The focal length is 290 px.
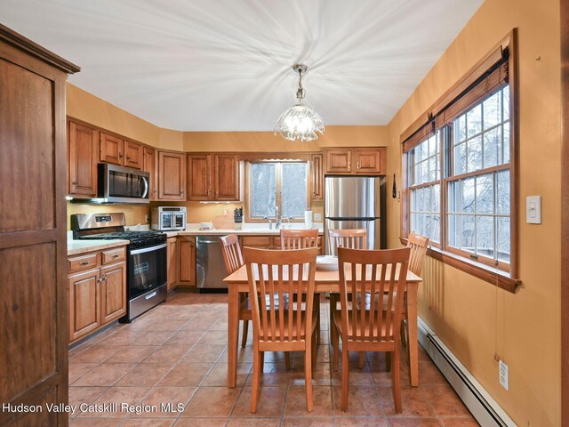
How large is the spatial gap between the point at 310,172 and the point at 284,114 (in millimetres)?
2051

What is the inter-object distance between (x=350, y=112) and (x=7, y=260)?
3.55 meters

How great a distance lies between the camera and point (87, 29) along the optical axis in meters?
2.02

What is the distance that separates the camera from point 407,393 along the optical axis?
193 centimetres

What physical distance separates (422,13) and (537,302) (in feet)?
5.76

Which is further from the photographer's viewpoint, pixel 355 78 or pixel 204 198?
pixel 204 198

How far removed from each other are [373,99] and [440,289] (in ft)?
6.94

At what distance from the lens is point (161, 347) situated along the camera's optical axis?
2637mm

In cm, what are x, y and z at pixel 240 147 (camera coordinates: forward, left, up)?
(458, 70, 105)

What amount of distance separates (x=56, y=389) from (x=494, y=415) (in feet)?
7.22

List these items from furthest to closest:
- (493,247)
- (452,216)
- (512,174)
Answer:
(452,216), (493,247), (512,174)

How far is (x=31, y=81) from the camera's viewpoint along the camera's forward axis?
122 cm

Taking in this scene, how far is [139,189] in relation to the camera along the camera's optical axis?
379 centimetres

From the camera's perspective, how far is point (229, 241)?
8.08ft

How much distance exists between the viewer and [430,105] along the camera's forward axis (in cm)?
253

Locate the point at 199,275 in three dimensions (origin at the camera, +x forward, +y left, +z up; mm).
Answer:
(4215, 1241, -903)

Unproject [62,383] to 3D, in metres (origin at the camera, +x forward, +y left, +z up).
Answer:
(1.39, 1.07, -0.82)

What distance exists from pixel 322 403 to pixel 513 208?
61.9 inches

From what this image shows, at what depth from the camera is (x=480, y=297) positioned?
174cm

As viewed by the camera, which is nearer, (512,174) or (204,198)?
(512,174)

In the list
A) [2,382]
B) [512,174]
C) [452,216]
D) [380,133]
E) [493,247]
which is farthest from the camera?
[380,133]

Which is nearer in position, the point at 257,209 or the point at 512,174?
the point at 512,174

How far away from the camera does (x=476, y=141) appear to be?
195 cm
